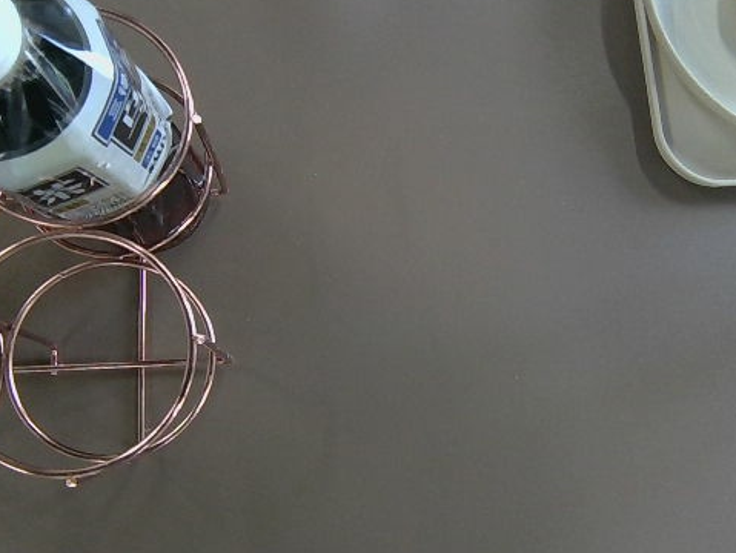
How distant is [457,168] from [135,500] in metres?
0.239

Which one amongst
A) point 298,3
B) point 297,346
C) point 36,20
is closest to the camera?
point 36,20

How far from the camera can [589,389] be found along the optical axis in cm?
38.3

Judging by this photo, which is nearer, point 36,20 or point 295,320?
point 36,20

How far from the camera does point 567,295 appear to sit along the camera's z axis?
39.0 centimetres

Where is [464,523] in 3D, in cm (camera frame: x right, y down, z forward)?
(5.0, 12.6, 36.5)

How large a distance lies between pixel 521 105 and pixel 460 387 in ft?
0.536

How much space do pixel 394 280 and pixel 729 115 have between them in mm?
207

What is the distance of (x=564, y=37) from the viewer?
0.414 meters

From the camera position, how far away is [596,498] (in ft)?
1.226

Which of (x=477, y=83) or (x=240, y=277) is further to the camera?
(x=477, y=83)

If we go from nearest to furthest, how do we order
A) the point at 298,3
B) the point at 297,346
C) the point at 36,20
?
the point at 36,20, the point at 297,346, the point at 298,3

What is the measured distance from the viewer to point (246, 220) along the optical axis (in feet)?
1.242

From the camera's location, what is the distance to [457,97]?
15.81 inches

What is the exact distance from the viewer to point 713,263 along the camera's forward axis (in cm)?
40.2

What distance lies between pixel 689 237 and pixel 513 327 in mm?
116

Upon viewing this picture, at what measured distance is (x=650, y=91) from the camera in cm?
40.4

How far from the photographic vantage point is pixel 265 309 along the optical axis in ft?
1.221

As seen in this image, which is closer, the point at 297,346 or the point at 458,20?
the point at 297,346

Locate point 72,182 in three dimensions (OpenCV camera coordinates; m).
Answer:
(-0.090, -0.029, 0.219)

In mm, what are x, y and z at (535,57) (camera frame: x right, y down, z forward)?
(96, -126, 410)

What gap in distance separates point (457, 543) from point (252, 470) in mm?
110

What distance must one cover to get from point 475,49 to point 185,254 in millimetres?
199
